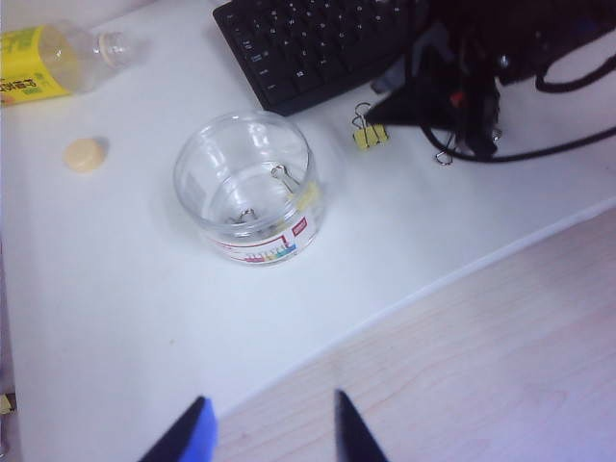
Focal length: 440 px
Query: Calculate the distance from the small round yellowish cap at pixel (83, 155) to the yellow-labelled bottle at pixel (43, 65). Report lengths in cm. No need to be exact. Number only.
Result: 10
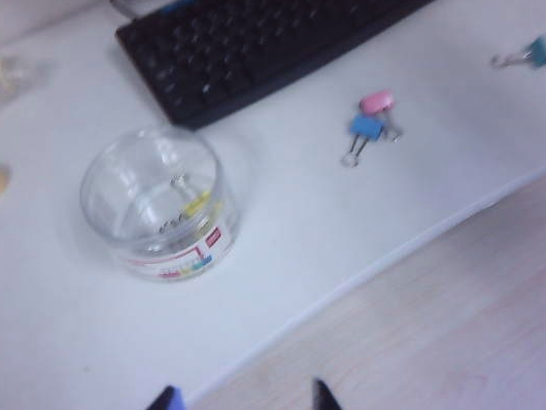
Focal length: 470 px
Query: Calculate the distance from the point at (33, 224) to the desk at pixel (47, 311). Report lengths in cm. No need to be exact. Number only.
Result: 9
